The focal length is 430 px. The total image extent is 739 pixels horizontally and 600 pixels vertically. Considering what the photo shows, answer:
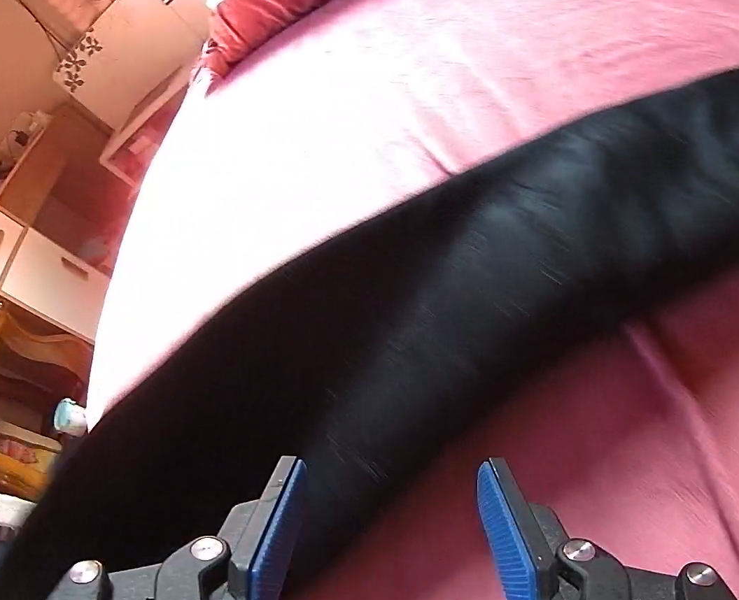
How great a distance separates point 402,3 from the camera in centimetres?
54.5

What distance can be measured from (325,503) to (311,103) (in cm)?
45.1

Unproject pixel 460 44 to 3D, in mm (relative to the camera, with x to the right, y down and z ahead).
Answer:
(93, -280, 398)

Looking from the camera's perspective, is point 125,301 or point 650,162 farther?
point 125,301

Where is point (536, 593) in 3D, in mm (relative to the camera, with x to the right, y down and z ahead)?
(30, 52, 59)

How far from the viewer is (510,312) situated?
0.174 metres

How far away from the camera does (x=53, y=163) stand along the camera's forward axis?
1.467 metres

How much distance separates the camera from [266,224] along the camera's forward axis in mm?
394

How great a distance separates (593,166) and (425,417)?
150mm

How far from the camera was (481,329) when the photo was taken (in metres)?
0.178

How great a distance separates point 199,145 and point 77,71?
4.339 feet

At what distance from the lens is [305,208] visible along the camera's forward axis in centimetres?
37.3

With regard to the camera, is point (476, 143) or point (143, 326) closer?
point (476, 143)

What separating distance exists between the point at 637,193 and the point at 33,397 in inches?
70.72

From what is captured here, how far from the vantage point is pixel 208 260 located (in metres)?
0.425

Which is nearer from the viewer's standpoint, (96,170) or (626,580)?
(626,580)

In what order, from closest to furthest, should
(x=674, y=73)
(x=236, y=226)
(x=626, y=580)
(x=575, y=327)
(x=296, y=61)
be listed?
1. (x=626, y=580)
2. (x=575, y=327)
3. (x=674, y=73)
4. (x=236, y=226)
5. (x=296, y=61)

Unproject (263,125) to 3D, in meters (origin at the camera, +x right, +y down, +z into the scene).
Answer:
(-0.140, -0.233, 0.524)

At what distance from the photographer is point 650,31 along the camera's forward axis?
11.05 inches

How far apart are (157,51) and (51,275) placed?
92.6 centimetres

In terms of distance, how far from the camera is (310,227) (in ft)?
1.166

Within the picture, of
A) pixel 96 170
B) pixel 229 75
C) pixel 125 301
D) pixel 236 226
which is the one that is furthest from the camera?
pixel 96 170

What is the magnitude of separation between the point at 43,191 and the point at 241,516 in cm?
198.8
